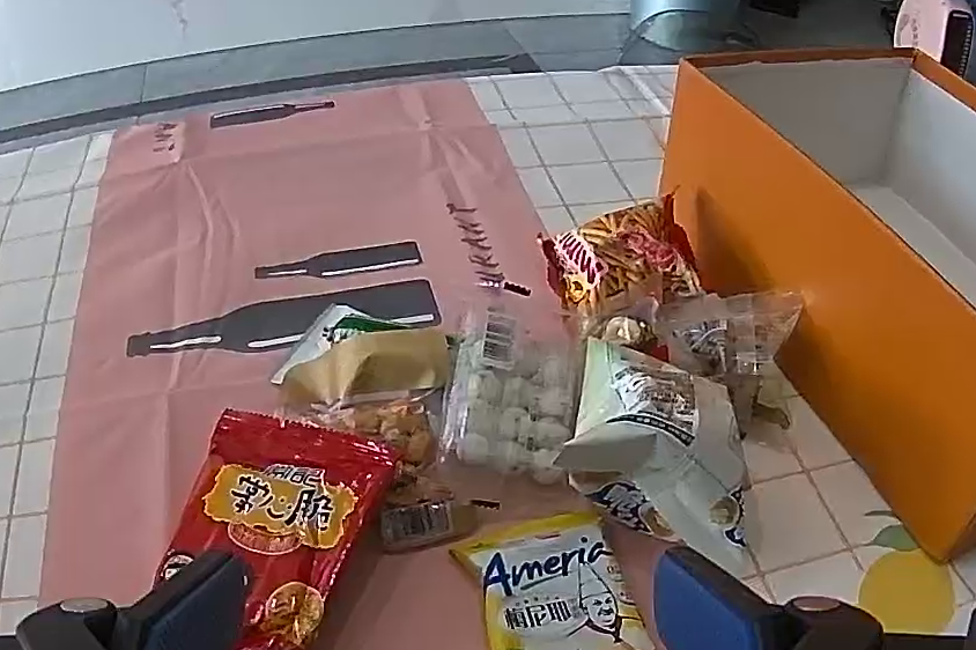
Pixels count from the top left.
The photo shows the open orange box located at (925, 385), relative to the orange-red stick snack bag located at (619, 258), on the right.
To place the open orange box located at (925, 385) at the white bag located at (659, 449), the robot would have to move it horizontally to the left in the image.
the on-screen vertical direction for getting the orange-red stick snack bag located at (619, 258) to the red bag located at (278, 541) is down
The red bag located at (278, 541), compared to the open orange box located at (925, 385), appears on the left side in the image.
